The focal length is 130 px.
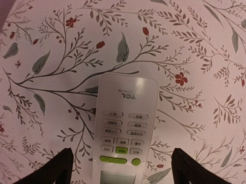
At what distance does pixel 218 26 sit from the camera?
0.424 ft

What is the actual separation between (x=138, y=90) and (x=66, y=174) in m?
0.093

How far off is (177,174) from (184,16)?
16.5 cm

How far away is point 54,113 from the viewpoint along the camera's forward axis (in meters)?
0.132

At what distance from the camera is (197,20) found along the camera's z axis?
12.9cm

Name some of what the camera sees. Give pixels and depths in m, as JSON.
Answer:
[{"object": "remote control", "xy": [125, 126], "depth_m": 0.116}]

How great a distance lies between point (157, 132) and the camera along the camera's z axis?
0.132 m

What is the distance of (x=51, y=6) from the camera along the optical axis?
0.129 m

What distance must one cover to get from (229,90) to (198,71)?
2.23 inches

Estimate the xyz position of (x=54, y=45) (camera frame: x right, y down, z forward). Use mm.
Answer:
(-77, -51, 130)

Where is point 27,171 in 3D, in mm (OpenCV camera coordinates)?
(-139, 121, 134)

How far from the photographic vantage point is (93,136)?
13.2 cm

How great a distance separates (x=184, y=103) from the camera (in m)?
0.131

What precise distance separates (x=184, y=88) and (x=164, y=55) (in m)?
0.043

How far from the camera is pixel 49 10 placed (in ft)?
0.425
